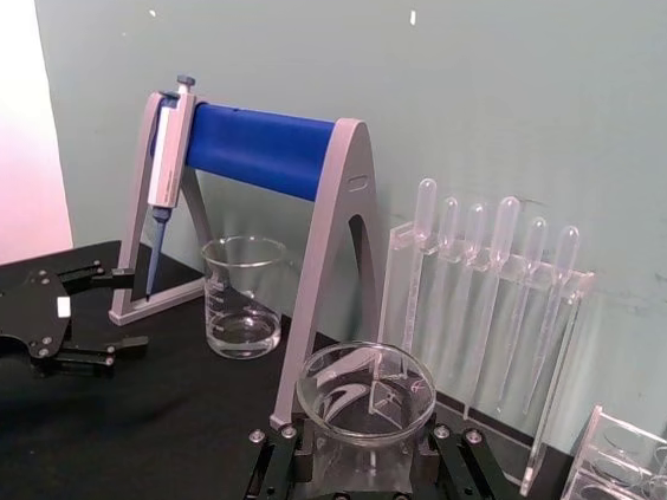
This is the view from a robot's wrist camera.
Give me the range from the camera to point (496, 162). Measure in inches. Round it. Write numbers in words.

sixteen inches

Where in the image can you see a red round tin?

not in this picture

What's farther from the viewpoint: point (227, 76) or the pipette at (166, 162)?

point (227, 76)

